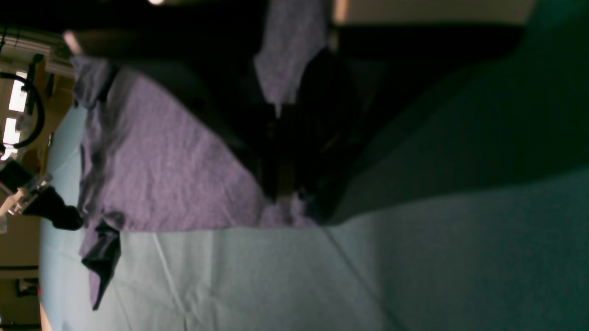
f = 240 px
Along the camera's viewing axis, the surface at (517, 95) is 85 mm out.
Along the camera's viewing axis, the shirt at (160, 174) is 270 mm out.
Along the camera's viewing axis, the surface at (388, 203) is 107 mm out.
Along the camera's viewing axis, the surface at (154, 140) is 292 mm out.
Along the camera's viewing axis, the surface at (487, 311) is 83 mm out.
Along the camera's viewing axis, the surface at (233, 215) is 179 mm out.
